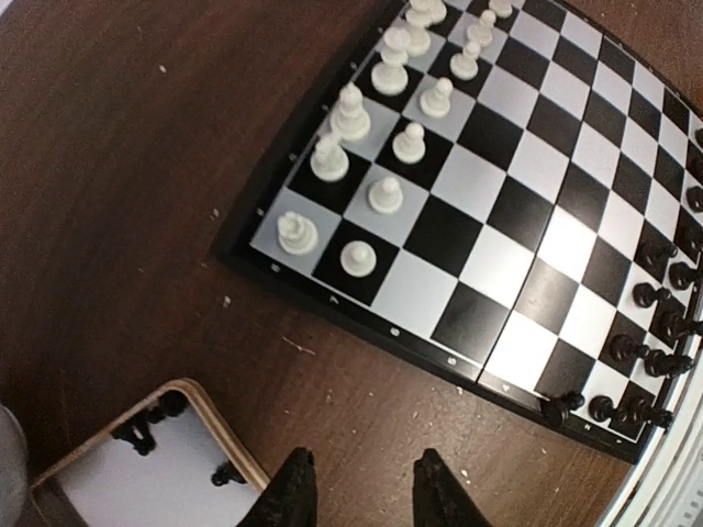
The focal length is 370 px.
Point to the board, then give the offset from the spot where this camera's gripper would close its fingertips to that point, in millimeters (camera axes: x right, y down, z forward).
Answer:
(517,240), offset (78, -70, 84)

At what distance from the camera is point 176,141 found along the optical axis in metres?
0.189

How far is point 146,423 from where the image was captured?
174 millimetres

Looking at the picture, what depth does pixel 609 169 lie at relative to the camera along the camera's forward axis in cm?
18.4

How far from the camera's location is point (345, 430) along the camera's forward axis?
0.597 feet

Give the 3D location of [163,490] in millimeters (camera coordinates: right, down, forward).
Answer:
(-118, 128, 172)

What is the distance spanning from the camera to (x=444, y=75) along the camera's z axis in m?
0.182

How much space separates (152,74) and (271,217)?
0.465 ft

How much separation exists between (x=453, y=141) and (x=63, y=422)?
0.290 metres

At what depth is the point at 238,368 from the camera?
182mm

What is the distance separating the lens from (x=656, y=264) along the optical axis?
178 mm

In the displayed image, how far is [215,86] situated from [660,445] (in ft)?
1.284

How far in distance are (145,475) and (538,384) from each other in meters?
0.230

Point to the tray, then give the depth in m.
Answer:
(211, 411), 0.170 m

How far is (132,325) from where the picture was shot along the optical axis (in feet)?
0.590

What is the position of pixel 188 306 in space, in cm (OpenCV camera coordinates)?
(-9.3, 1.7, 18.3)
